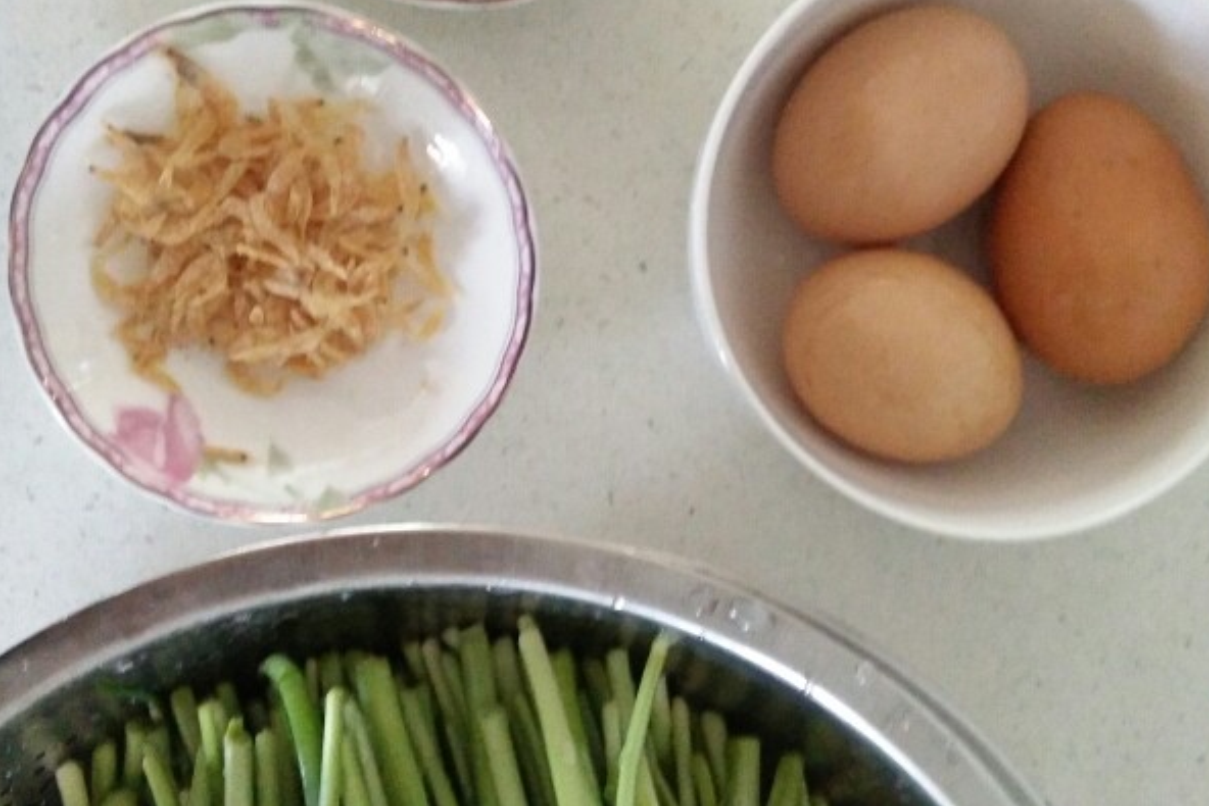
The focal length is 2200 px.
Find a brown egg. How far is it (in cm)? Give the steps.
Position in the image: (1099, 241)
Endpoints: (1083, 92), (1118, 382)
Size in the image = √((1118 − 1083)² + (382 − 92)²) = 292 px
Actual size ≈ 5.6 cm
Depth = focal length × actual size ÷ size in the image = 2200 × 5.6 ÷ 292 = 42.2 cm
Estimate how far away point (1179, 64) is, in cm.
43.3
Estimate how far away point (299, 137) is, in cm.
44.0
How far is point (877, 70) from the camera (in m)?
0.415
